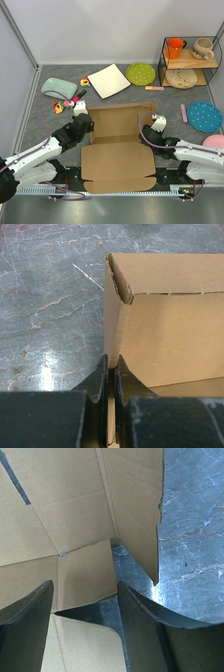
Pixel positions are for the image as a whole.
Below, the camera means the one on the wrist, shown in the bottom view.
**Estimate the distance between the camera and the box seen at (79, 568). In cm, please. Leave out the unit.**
17.8

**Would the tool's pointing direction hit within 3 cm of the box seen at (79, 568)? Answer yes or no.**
Yes.

